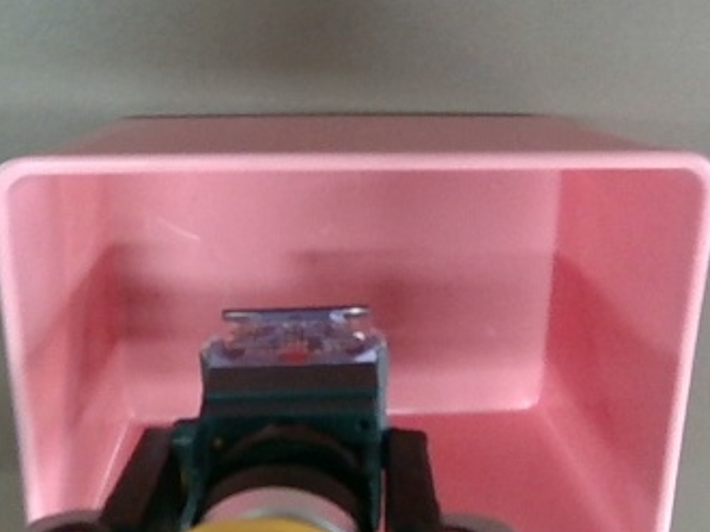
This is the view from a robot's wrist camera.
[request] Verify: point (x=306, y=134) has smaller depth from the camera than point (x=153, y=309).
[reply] Yep.
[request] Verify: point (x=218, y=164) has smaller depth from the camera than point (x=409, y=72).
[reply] Yep.
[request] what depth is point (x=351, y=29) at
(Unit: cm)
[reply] Roughly 21.9 cm.
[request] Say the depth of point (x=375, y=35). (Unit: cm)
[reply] Roughly 22.0 cm.
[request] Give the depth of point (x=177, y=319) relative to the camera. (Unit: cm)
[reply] Roughly 24.4 cm.
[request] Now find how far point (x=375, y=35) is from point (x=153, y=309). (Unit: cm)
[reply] Roughly 10.0 cm.
